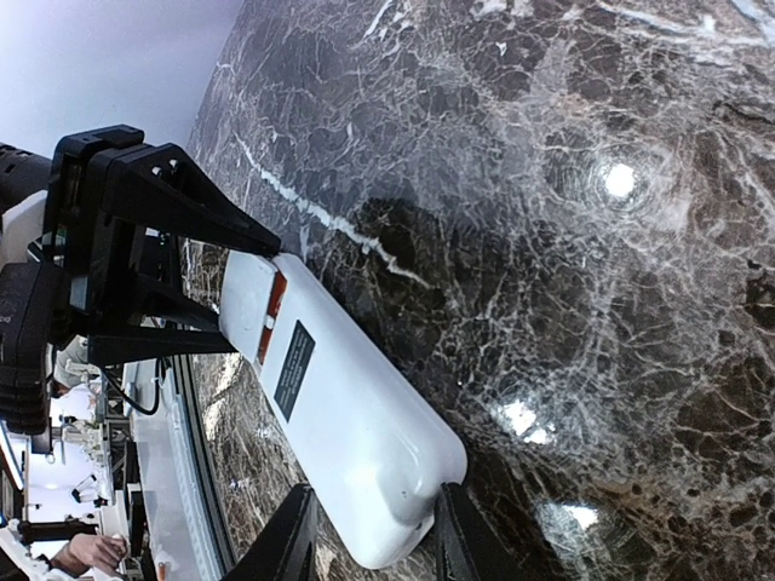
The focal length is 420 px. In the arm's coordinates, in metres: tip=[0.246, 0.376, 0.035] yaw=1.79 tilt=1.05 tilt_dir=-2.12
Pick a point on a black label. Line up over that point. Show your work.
Black label: at (303, 344)
Where the gripper would land: (401, 496)
Offset right in the picture ≈ -0.051 m
Offset up in the picture ≈ 0.042 m
Picture right, in the arm's axes = (cos(yaw), sin(yaw)) = (cos(1.79), sin(1.79)) = (-0.217, 0.976)
Picture up, in the arm's axes = (-sin(yaw), cos(yaw)) = (-0.976, -0.217)
Move = offset right · picture right + offset up · picture up = -0.051 · (-0.217, 0.976) + 0.042 · (-0.976, -0.217) = (-0.030, -0.059) m
Target = tip + move = (0.246, 0.376) + (-0.030, -0.059) = (0.216, 0.317) m
Distance to move = √((-0.030)² + (-0.059)²) = 0.066 m
Already lined up (within 0.02 m)? 0.066 ≥ 0.02, so no
